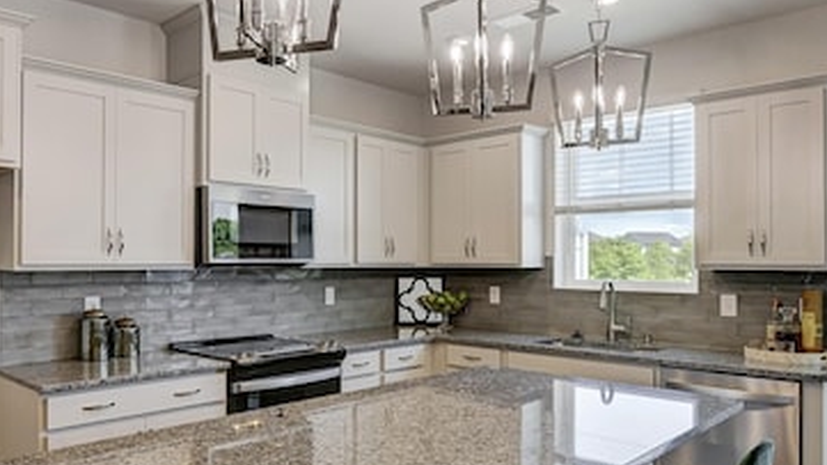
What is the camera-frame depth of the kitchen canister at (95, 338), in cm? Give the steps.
Edges: (95, 308), (95, 361)
True size across the view ≈ 26.4 cm
Size in pixels = 361 - 308 = 53 px
Focal length ≈ 670 px
Distance from the camera = focal length · true size / size in pixels = 670 · 26.4 / 53 = 333.7 cm
